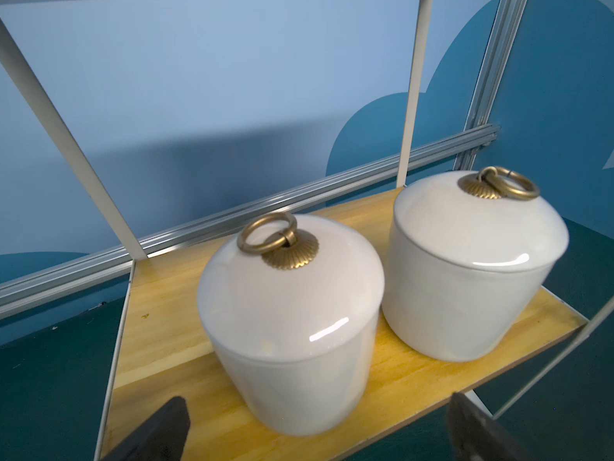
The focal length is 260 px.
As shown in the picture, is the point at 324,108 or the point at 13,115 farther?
the point at 324,108

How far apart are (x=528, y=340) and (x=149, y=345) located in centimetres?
24.1

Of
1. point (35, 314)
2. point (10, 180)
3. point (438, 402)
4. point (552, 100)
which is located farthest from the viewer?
point (552, 100)

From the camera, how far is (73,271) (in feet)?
1.139

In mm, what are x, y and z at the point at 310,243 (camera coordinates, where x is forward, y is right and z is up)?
(100, 1, -5)

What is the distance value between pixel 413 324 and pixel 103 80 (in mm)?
394

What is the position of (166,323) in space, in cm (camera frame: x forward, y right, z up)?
(18.6, -9.9, -6.2)

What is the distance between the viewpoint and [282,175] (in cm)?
48.8

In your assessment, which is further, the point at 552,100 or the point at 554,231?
the point at 552,100

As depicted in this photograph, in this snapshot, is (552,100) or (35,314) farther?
(552,100)

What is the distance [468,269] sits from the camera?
10.0cm

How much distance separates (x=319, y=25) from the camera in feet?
1.297

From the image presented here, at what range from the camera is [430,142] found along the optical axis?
1.921 feet

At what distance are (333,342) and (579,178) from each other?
2.238ft

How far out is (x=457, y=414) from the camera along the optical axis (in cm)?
7.8

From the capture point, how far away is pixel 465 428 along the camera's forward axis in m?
0.075

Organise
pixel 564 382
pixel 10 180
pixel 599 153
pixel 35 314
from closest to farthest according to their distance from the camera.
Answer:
pixel 564 382, pixel 10 180, pixel 35 314, pixel 599 153

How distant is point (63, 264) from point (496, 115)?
2.786ft

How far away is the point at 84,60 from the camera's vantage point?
29.9cm

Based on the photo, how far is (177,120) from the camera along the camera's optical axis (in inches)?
14.53

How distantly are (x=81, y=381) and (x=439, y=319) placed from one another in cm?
40.4

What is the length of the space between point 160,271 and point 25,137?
238 mm

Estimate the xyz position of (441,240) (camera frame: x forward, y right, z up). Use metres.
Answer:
(0.108, 0.057, -0.004)
